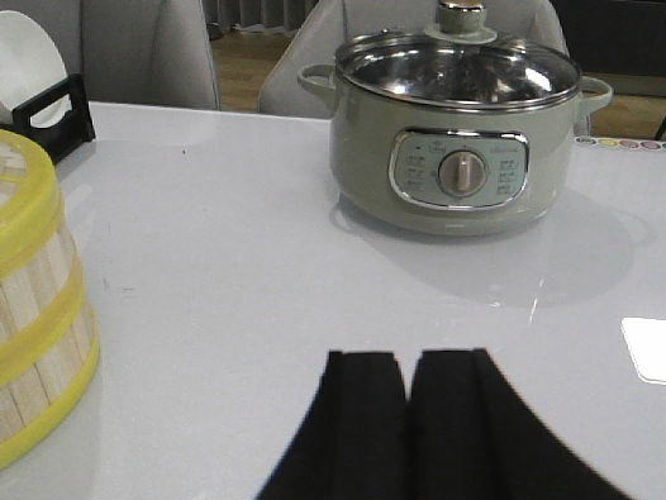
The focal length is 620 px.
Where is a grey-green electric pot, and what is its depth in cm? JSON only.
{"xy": [457, 113], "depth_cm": 50.6}
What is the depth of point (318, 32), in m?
0.907
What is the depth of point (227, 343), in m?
0.456
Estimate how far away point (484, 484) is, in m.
0.083
